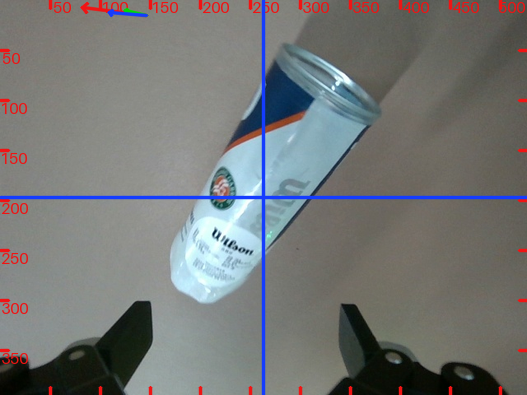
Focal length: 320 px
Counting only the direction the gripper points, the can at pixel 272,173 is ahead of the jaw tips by 3.7 cm.
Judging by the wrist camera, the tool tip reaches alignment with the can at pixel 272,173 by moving up.
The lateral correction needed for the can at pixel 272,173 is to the right.
